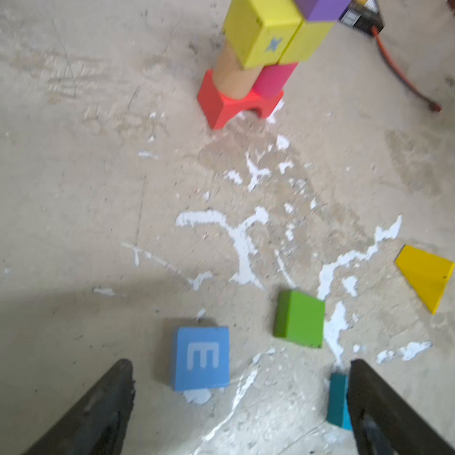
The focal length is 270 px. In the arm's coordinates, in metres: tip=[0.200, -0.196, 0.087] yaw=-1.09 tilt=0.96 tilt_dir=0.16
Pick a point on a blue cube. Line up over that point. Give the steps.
Blue cube: pixel (200, 348)
Spot straight below the gripper: (190, 370)
Error right in the picture ≈ 0.005 m
Error up in the picture ≈ 0.010 m
Picture right, in the arm's axes = (cos(yaw), sin(yaw)) = (cos(-1.09), sin(-1.09)) = (0.462, -0.887)
Picture up, in the arm's axes = (-sin(yaw), cos(yaw)) = (0.887, 0.462)
Move = error right * picture right + error up * picture up = 0.005 * (0.462, -0.887) + 0.010 * (0.887, 0.462) = (0.011, 0.000) m
Target = tip + move = (0.200, -0.196) + (0.011, 0.000) = (0.211, -0.196) m
Length of the move = sqrt(0.011^2 + 0.000^2) = 0.011 m
Already lined up (within 0.02 m)? 0.011 < 0.02, so yes
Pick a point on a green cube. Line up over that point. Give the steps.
Green cube: pixel (300, 309)
Spot straight below the gripper: (190, 370)
Error right in the picture ≈ 0.073 m
Error up in the picture ≈ 0.032 m
Picture right, in the arm's axes = (cos(yaw), sin(yaw)) = (cos(-1.09), sin(-1.09)) = (0.462, -0.887)
Picture up, in the arm's axes = (-sin(yaw), cos(yaw)) = (0.887, 0.462)
Move = error right * picture right + error up * picture up = 0.073 * (0.462, -0.887) + 0.032 * (0.887, 0.462) = (0.062, -0.050) m
Target = tip + move = (0.200, -0.196) + (0.062, -0.050) = (0.262, -0.246) m
Length of the move = sqrt(0.062^2 + (-0.050)^2) = 0.080 m
Already lined up (within 0.02 m)? 0.080 >= 0.02, so no
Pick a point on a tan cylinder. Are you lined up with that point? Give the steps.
Tan cylinder: pixel (232, 79)
Spot straight below the gripper: (190, 370)
Error right in the picture ≈ 0.008 m
Error up in the picture ≈ 0.165 m
Picture right, in the arm's axes = (cos(yaw), sin(yaw)) = (cos(-1.09), sin(-1.09)) = (0.462, -0.887)
Picture up, in the arm's axes = (-sin(yaw), cos(yaw)) = (0.887, 0.462)
Move = error right * picture right + error up * picture up = 0.008 * (0.462, -0.887) + 0.165 * (0.887, 0.462) = (0.150, 0.069) m
Target = tip + move = (0.200, -0.196) + (0.150, 0.069) = (0.350, -0.127) m
Length of the move = sqrt(0.150^2 + 0.069^2) = 0.165 m
Lined up (within 0.02 m)? 0.165 >= 0.02, so no
